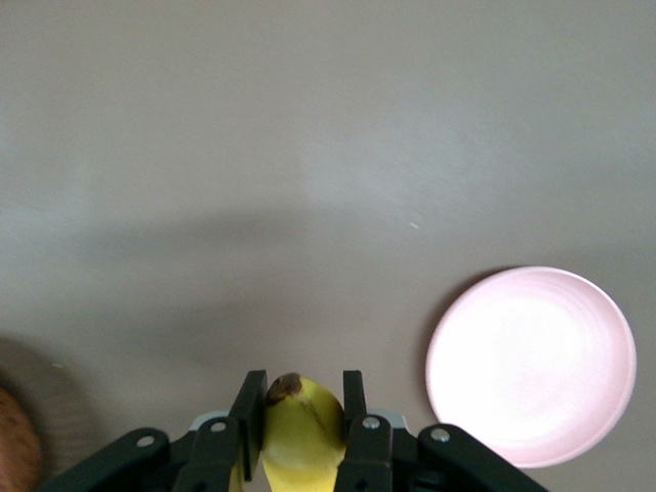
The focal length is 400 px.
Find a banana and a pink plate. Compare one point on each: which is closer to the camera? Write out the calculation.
Banana: pixel (303, 446), depth ≈ 14.3 cm
Pink plate: pixel (531, 361), depth ≈ 38.2 cm
Compare the depths: 14.3 < 38.2
Closer: banana
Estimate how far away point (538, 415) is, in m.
0.387
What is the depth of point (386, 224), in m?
0.376
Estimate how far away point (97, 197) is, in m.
0.367
